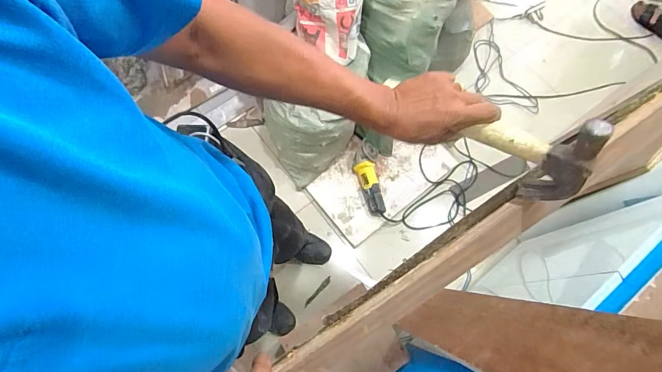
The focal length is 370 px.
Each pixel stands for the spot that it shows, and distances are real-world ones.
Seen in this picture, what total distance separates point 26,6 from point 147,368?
230 millimetres

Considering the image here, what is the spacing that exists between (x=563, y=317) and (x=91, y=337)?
0.670 metres

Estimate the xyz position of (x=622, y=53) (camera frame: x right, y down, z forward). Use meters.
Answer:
(1.289, -0.589, 1.625)

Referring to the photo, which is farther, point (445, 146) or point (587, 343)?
point (445, 146)

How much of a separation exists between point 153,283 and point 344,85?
0.946 feet

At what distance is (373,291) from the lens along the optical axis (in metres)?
0.484

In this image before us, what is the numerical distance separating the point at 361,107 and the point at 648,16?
203.2cm

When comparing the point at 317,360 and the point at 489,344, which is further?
the point at 489,344

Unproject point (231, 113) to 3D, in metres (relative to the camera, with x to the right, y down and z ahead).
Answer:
(-0.430, -0.313, 1.584)

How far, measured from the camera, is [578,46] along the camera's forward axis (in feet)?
5.560

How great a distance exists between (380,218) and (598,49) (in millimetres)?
1283

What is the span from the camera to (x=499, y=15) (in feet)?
5.845

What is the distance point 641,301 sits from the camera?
1.946 feet

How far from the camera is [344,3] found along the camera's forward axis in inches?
39.74

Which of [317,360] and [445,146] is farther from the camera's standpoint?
[445,146]

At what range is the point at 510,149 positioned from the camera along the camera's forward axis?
443 mm

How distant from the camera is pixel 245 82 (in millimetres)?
391

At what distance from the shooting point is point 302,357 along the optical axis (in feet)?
1.537

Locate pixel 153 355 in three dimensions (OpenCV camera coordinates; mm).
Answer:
(-125, 120, 259)

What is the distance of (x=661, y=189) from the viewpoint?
849 mm

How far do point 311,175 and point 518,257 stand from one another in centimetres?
84.4

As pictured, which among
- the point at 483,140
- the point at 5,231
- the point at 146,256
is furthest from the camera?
the point at 483,140

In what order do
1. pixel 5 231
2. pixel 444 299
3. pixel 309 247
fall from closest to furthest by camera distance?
1. pixel 5 231
2. pixel 444 299
3. pixel 309 247
